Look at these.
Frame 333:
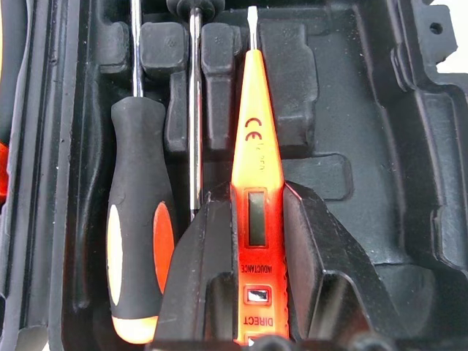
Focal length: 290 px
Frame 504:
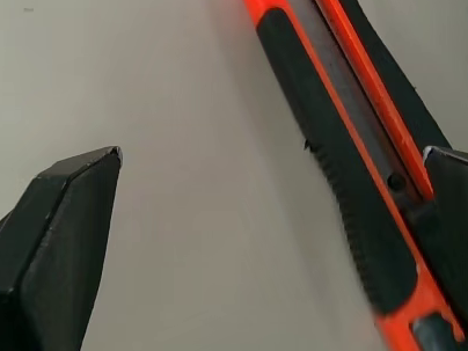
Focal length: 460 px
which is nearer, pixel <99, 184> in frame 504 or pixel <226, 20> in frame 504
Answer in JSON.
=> {"estimate": "pixel <99, 184> in frame 504"}
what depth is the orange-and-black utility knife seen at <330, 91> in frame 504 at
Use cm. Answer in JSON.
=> {"estimate_cm": 13.3}
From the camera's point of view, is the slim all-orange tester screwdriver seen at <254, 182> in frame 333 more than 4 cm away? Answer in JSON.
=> {"estimate": true}
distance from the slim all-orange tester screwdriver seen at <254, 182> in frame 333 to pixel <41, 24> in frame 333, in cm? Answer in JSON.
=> {"estimate_cm": 9.6}
